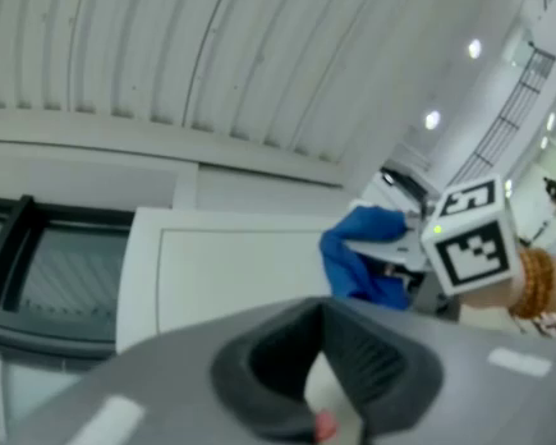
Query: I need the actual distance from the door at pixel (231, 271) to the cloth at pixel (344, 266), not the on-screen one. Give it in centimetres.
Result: 12
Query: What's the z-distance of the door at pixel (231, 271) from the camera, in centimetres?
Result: 19
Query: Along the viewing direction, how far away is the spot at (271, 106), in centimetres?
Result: 111
